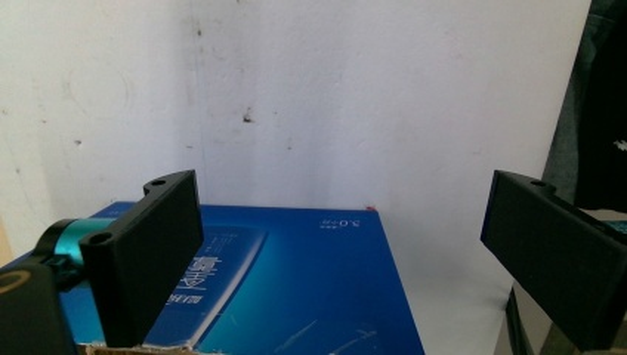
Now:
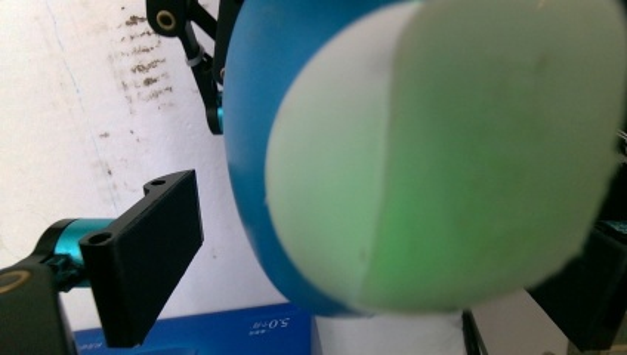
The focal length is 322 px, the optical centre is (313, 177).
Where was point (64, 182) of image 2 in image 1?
[148, 39]
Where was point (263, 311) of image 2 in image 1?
[330, 212]
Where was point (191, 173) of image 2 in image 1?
on the gripper
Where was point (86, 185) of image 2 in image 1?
[171, 46]
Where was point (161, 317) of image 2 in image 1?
[222, 204]
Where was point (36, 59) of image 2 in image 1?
out of view
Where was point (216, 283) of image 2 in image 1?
[286, 177]
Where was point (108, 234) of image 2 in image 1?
on the gripper
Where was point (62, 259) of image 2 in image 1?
on the gripper
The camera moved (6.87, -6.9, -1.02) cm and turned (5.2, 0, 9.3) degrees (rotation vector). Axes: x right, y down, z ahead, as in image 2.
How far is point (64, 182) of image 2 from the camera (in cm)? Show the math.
Match in image 1: (148, 39)
Lens distortion: small
Corrected for the turn = (148, 39) rotated by (-5.2, 0, -9.3) degrees = (136, 99)
Parallax in y = 99 − 182 = -83 px
Pixels from centre = 99 − 177 = -78 px
Depth = (focal length × move down − pixels from centre × move ahead) / parallax = (322 × (-6.9) − (-78) × (-1.02)) / (-83) = (-2221.8 − 79.56) / (-83) = -2301.36 / (-83) = 27.7 cm
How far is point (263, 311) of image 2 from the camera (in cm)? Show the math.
Match in image 1: (330, 212)
Lens distortion: small
Corrected for the turn = (330, 212) rotated by (-5.2, 0, -9.3) degrees = (338, 239)
Parallax in x = 338 − 263 = 75 px
Pixels from centre = 338 − 313 = 25 px
Depth = (focal length × move right − pixels from centre × move ahead) / parallax = (322 × 6.87 − 25 × (-1.02)) / 75 = (2212.14 − (-25.5)) / 75 = 2237.64 / 75 = 29.8 cm
